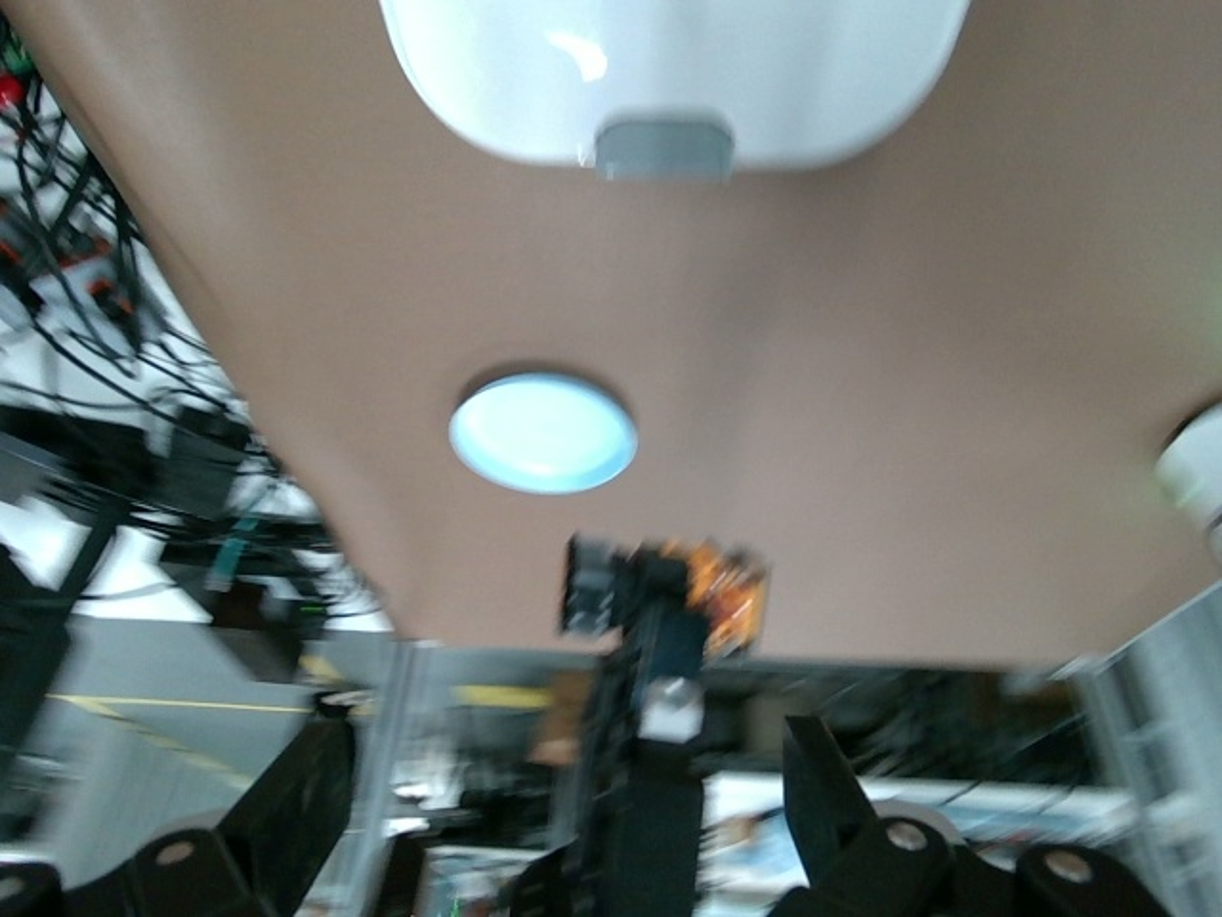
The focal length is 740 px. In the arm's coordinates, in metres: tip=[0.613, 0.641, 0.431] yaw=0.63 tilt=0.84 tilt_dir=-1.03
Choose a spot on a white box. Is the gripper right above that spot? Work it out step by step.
White box: pixel (667, 67)
Going straight down, the gripper lands at: (638, 86)
Offset right in the picture ~ 0.012 m
Offset up in the picture ~ 0.008 m
Picture right, in the arm's axes = (cos(yaw), sin(yaw)) = (cos(0.63), sin(0.63)) = (0.808, 0.589)
Picture up, in the arm's axes = (-sin(yaw), cos(yaw)) = (-0.589, 0.808)
Move = offset right * picture right + offset up * picture up = 0.012 * (0.808, 0.589) + 0.008 * (-0.589, 0.808) = (0.005, 0.014) m
New position = tip + move = (0.613, 0.641) + (0.005, 0.014) = (0.618, 0.655) m
Distance to move = sqrt(0.005**2 + 0.014**2) = 0.015 m
Lined up (within 0.02 m)? 0.015 < 0.02, so yes
